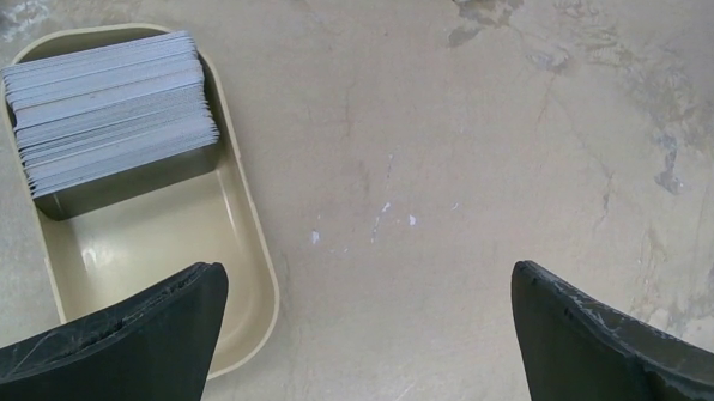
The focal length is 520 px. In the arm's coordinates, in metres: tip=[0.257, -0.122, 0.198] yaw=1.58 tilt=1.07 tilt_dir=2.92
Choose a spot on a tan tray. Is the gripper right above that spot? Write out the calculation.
Tan tray: pixel (175, 224)
Going straight down, the gripper lands at: (267, 278)
Error right in the picture ≈ -0.051 m
Error up in the picture ≈ 0.031 m
Picture right, in the arm's axes = (cos(yaw), sin(yaw)) = (cos(1.58), sin(1.58)) = (-0.009, 1.000)
Picture up, in the arm's axes = (-sin(yaw), cos(yaw)) = (-1.000, -0.009)
Move = error right × picture right + error up × picture up = -0.051 × (-0.009, 1.000) + 0.031 × (-1.000, -0.009) = (-0.031, -0.051) m
Goal = tip + move = (0.257, -0.122) + (-0.031, -0.051) = (0.226, -0.173) m
Length of the move = √((-0.031)² + (-0.051)²) = 0.060 m
Lined up (within 0.02 m)? 0.060 ≥ 0.02, so no
